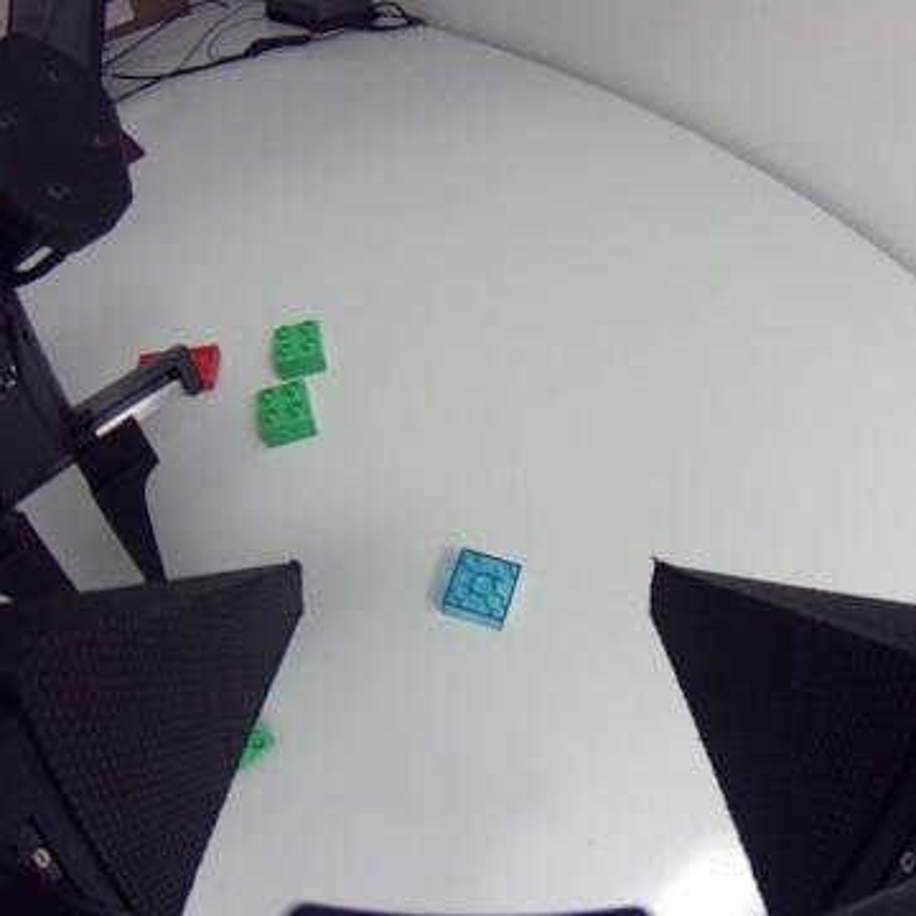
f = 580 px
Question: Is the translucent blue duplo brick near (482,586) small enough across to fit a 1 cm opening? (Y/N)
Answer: N

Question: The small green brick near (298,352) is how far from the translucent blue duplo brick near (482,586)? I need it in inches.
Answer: 7.4

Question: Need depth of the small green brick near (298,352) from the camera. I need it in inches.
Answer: 13.9

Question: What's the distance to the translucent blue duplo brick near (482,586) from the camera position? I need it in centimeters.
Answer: 27.3

